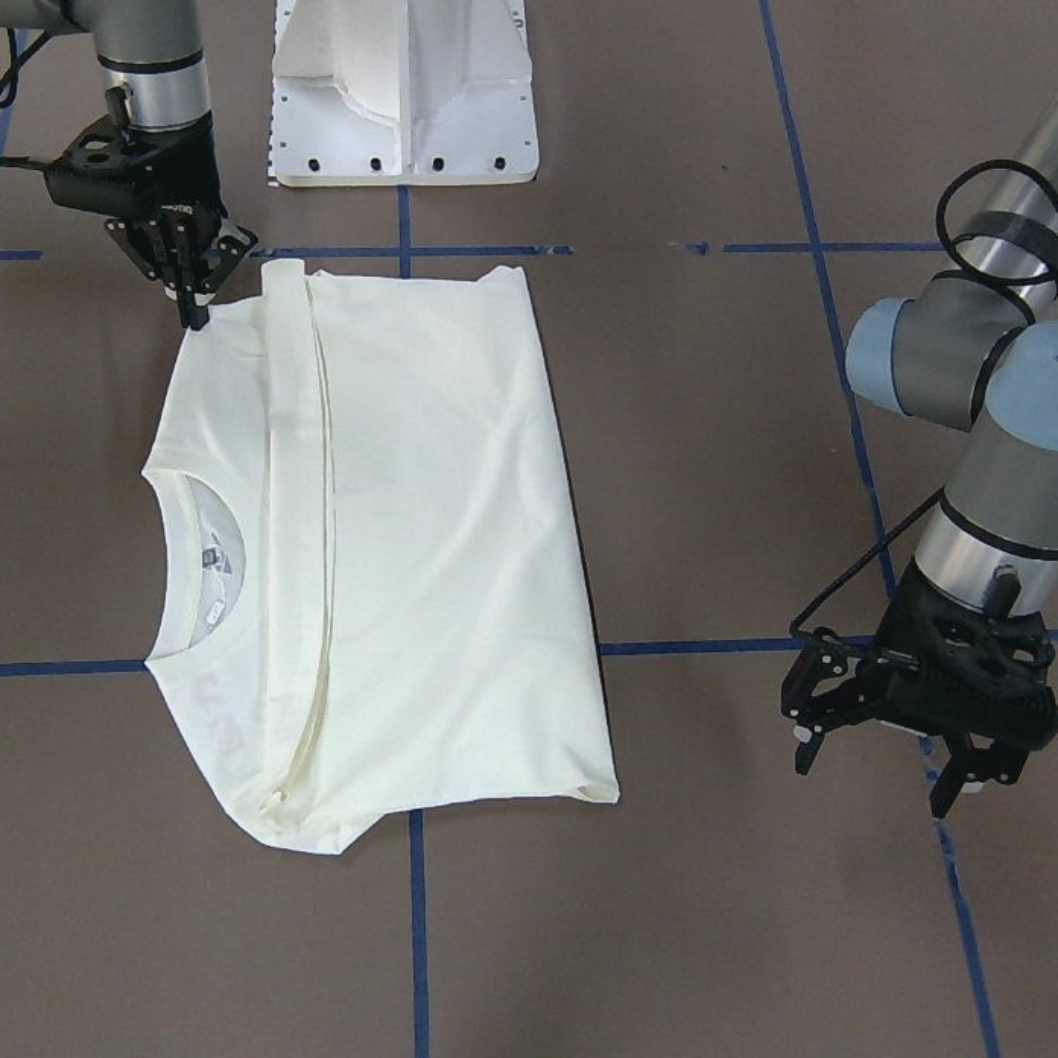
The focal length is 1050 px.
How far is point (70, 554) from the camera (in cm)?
85.3
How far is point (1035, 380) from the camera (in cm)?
53.3
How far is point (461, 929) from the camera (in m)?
0.750
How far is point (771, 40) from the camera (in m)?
1.135
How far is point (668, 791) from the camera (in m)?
0.798
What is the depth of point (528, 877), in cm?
77.0
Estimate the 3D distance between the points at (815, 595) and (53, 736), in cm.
61.6
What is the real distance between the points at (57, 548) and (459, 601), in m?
0.331
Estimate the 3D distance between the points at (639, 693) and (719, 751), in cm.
7.5
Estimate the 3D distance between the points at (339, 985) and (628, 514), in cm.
42.8
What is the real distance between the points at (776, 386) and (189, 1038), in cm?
71.1
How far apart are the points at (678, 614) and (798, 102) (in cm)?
59.9
